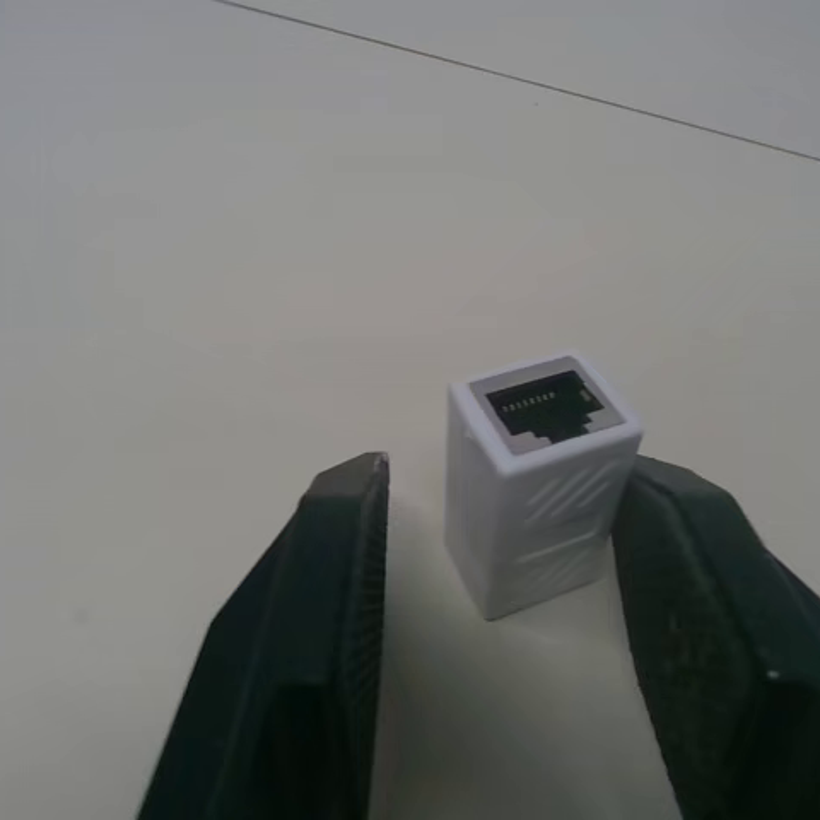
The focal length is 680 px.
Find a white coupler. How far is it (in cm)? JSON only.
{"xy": [542, 479], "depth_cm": 8.1}
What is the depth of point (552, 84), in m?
0.233
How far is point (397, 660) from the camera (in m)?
0.093
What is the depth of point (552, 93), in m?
0.227
